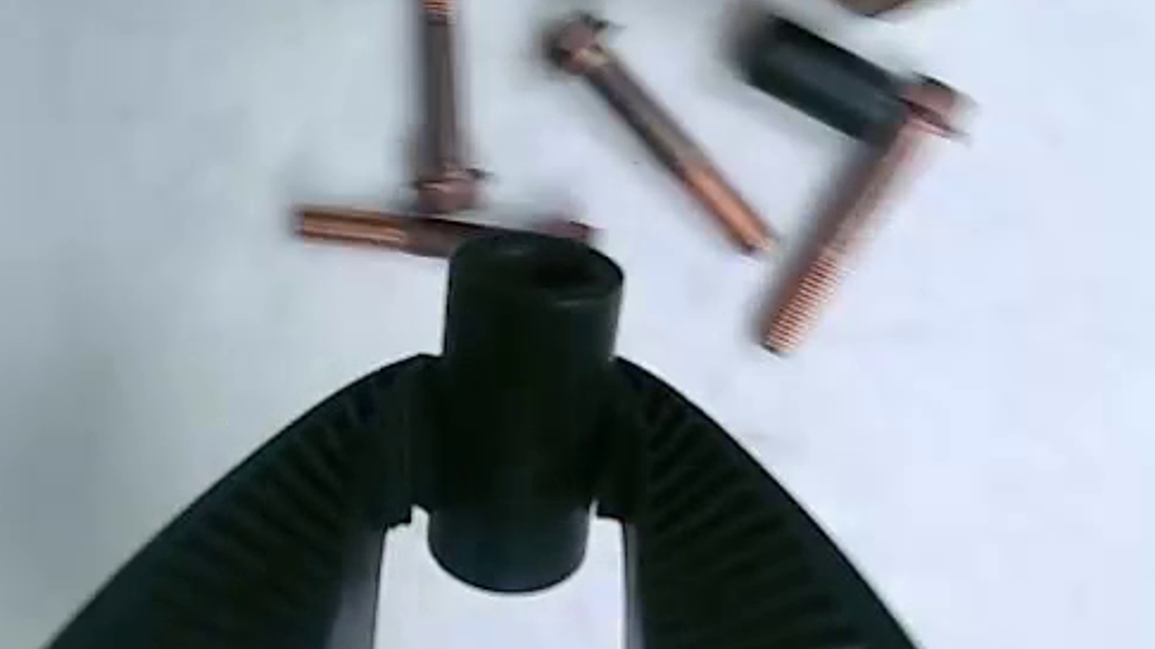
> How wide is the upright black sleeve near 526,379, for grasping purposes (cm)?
about 2.2 cm
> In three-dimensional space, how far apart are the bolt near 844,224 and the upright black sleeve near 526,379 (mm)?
about 155 mm
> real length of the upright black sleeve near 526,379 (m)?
about 0.043 m
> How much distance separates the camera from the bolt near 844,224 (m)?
about 0.255 m
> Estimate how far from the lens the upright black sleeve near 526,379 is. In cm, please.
about 11.9 cm
